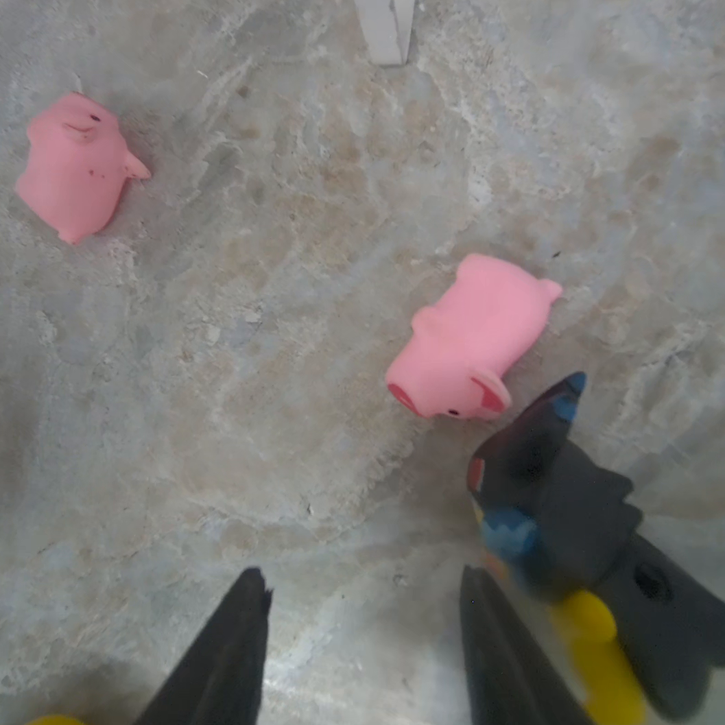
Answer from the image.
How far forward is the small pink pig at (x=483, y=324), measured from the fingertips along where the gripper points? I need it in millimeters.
42

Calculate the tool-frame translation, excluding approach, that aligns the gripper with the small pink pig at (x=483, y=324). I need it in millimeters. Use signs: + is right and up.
[27, 38]

